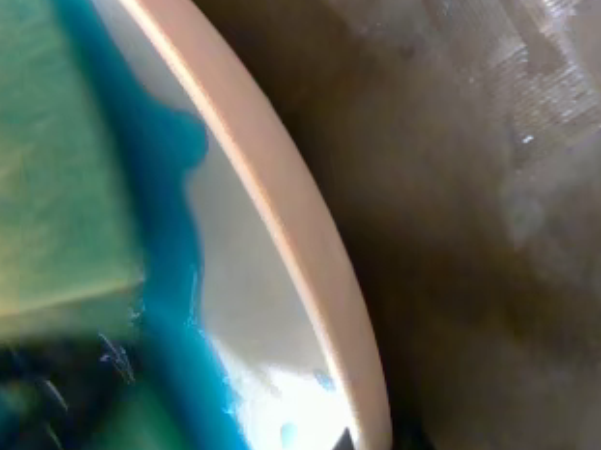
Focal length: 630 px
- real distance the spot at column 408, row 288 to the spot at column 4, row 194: 2 inches.
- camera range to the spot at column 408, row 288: 3 inches.
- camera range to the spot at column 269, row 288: 4 inches.
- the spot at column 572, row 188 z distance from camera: 3 inches.
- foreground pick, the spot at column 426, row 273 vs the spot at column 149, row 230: The spot at column 426, row 273.
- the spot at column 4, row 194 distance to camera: 4 inches.
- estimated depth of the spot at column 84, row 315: 4 inches.
